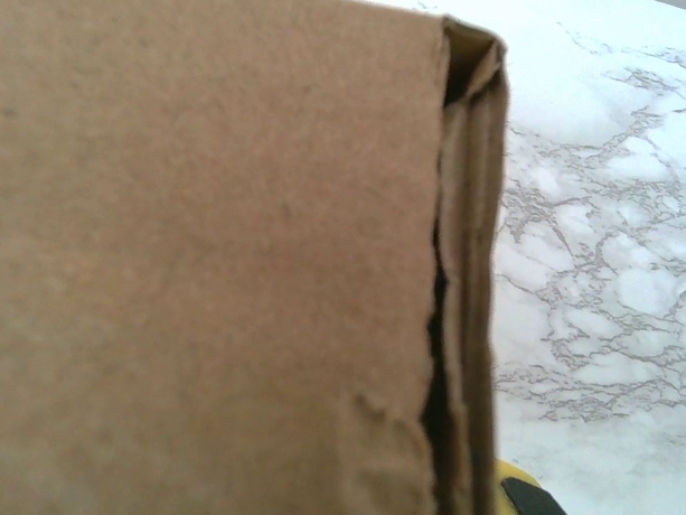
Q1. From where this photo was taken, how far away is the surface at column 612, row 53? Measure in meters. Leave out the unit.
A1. 0.256

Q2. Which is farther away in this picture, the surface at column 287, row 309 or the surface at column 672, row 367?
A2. surface at column 672, row 367

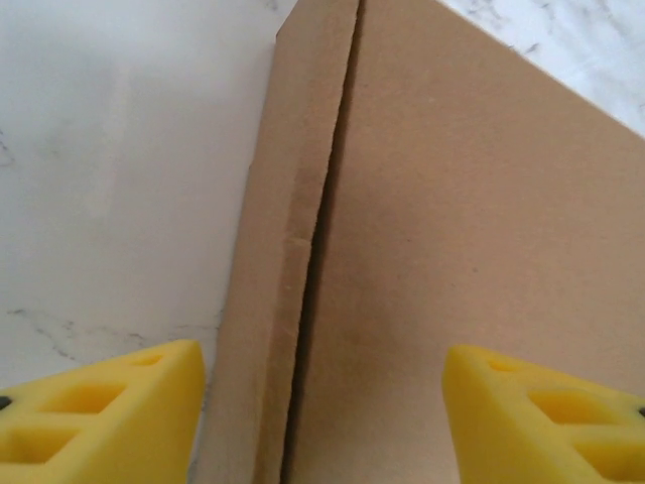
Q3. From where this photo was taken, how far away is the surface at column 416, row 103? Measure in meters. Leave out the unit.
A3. 0.110

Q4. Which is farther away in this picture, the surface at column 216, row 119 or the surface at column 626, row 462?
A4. surface at column 216, row 119

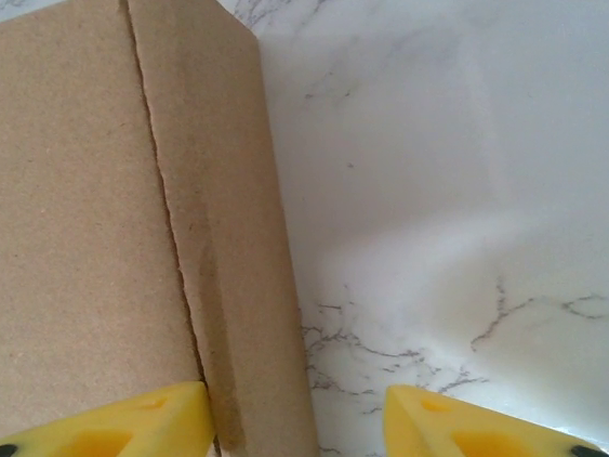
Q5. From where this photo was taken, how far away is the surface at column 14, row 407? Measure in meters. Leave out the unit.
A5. 0.122

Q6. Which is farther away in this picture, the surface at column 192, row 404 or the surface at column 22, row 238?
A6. surface at column 22, row 238

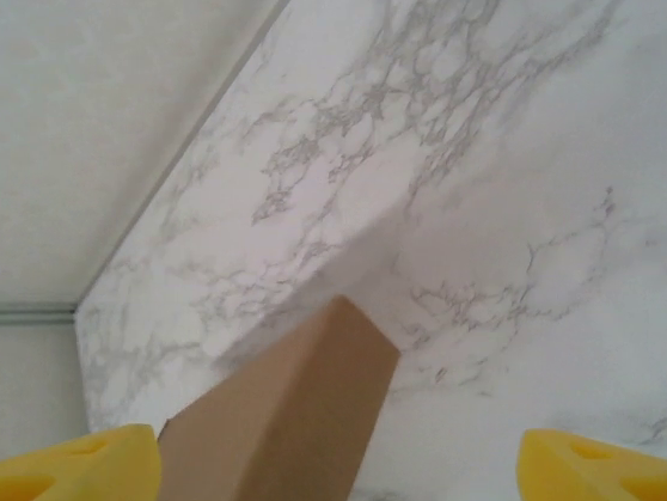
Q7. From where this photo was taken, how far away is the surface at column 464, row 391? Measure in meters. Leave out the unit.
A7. 0.312

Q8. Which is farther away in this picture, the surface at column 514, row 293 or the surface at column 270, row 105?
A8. surface at column 270, row 105

